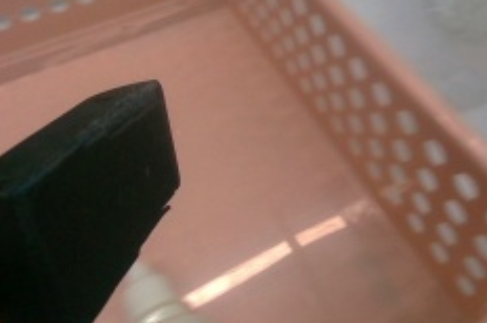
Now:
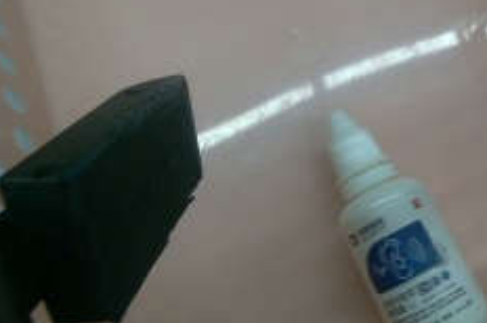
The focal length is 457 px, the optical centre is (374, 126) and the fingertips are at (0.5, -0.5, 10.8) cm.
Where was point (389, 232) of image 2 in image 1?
out of view
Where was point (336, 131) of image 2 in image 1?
[132, 277]
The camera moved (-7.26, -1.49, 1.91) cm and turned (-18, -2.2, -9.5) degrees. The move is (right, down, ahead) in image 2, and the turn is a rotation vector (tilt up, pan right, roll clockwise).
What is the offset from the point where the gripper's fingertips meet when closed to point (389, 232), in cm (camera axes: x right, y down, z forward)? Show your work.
In image 1: out of view, so can't triangulate
Depth by eye ≈ 13.5 cm
Right of the camera = (x − centre x) × depth / focal length = (389 − 374) × 13.5 / 457 = 0.4 cm
Down from the camera = (y − centre y) × depth / focal length = (232 − 126) × 13.5 / 457 = 3.1 cm
Offset = (right, down, depth) − fingertips = (0.4, 3.1, 13.5) − (0.5, -0.5, 10.8) = (-0.1, 3.6, 2.7) cm
Would closing now pinch that exact spot? no
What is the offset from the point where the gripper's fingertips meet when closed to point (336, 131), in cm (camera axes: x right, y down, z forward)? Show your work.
In image 1: (132, 277)
Lens distortion: small
Corrected for the turn = (132, 277) rotated by (18, 2.2, 9.5) degrees = (154, 90)
Parallax in x = 154 − 336 = -182 px
Pixels from centre = 154 − 374 = -220 px
Depth = (focal length × move right − pixels from centre × move ahead) / parallax = (457 × (-7.26) − (-220) × 1.91) / (-182) = (-3317.82 − (-420.2)) / (-182) = -2897.62 / (-182) = 15.9 cm
Right of the camera = (x − centre x) × depth / focal length = (336 − 374) × 15.9 / 457 = -1.3 cm
Down from the camera = (y − centre y) × depth / focal length = (131 − 126) × 15.9 / 457 = 0.2 cm
Offset = (right, down, depth) − fingertips = (-1.3, 0.2, 15.9) − (0.5, -0.5, 10.8) = (-1.8, 0.7, 5.1) cm
Would closing now pinch that exact spot? no
